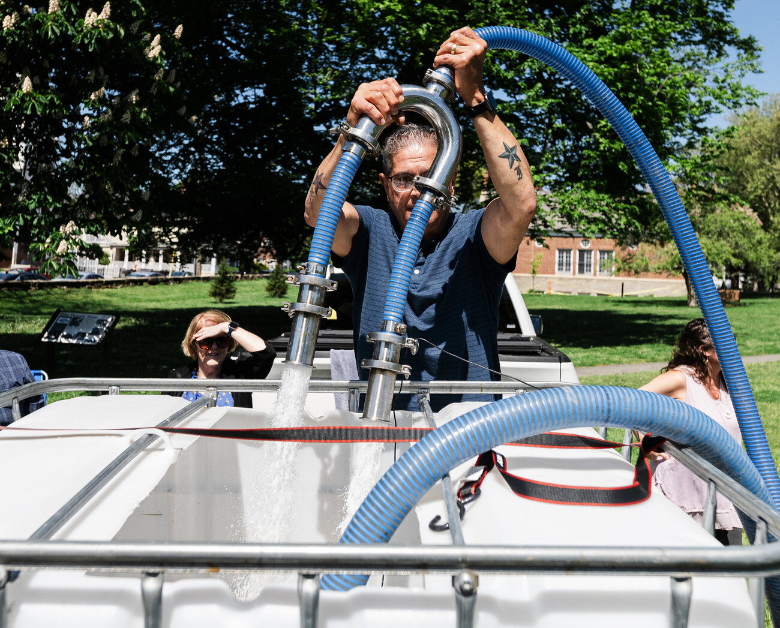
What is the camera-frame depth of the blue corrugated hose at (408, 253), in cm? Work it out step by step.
Edges: (423, 200), (390, 320)
Physical span across the view ≈ 36.7 cm
Span in pixels = √((423 − 390)² + (320 − 200)²) = 124 px
Focal length ≈ 650 px
Depth = focal length × physical span / span in pixels = 650 × 36.7 / 124 = 192.4 cm
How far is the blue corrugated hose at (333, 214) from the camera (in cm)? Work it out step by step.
Edges: (351, 152), (315, 262)
Physical span across the view ≈ 35.8 cm
Span in pixels = √((351 − 315)² + (262 − 152)²) = 116 px
Depth = focal length × physical span / span in pixels = 650 × 35.8 / 116 = 200.6 cm
